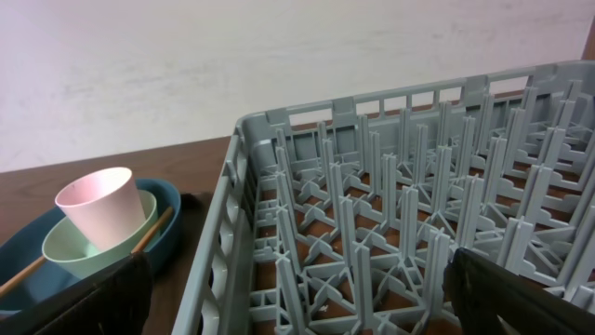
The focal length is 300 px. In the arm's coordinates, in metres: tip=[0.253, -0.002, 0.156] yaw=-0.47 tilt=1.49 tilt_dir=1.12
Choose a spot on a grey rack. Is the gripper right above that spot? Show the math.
Grey rack: pixel (372, 186)
Spot straight below the gripper: below the image
Offset right in the image ~ 0.070 m
Offset up in the image ~ 0.255 m
Image right, in the arm's axes = (cos(yaw), sin(yaw)) = (cos(-0.47), sin(-0.47)) = (0.892, -0.453)
Image up, in the arm's axes = (-sin(yaw), cos(yaw)) = (0.453, 0.892)
Move = offset right * image right + offset up * image up = 0.070 * (0.892, -0.453) + 0.255 * (0.453, 0.892) = (0.178, 0.196) m
New position = tip + move = (0.253, -0.002) + (0.178, 0.196) = (0.431, 0.194) m
Length of the move = sqrt(0.178**2 + 0.196**2) = 0.265 m
Lined up (within 0.02 m)? 0.265 >= 0.02, so no
